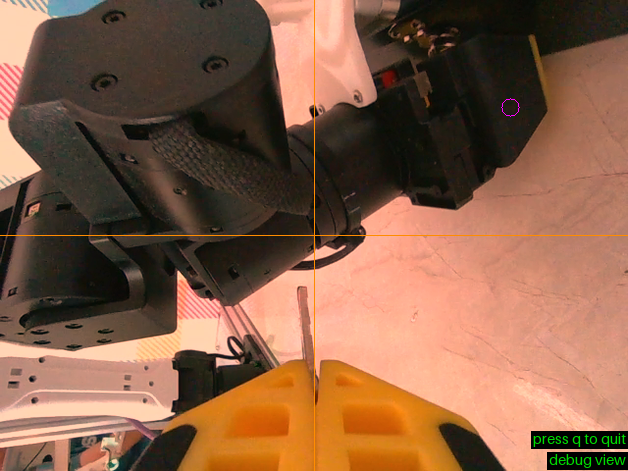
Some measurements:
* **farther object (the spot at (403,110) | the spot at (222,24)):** the spot at (403,110)
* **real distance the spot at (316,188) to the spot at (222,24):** 0.077 metres
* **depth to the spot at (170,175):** 0.106 metres
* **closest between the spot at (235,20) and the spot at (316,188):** the spot at (235,20)
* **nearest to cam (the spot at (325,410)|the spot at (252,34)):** the spot at (325,410)
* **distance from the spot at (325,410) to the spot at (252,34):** 0.090 metres
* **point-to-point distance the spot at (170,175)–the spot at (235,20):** 0.045 metres
